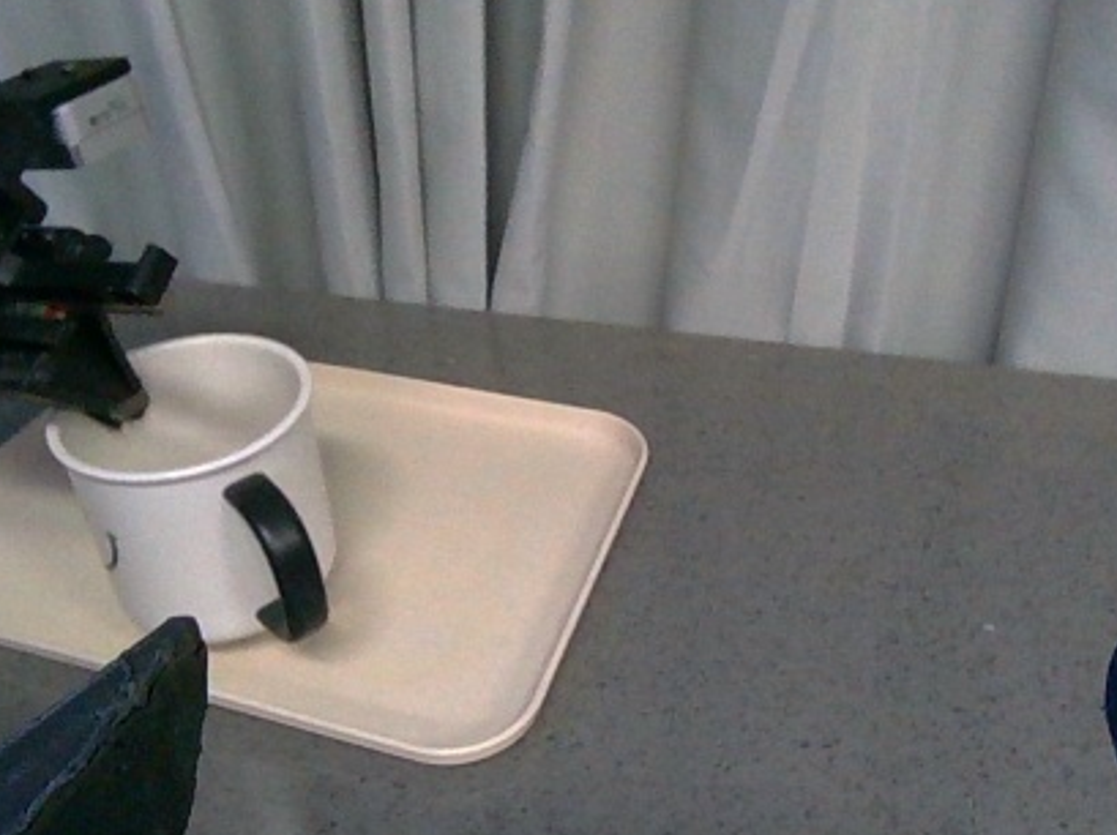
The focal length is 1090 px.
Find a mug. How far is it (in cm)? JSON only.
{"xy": [200, 495], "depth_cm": 36.5}
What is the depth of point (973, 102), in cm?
55.0
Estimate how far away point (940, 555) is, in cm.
47.6
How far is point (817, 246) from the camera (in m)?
0.587
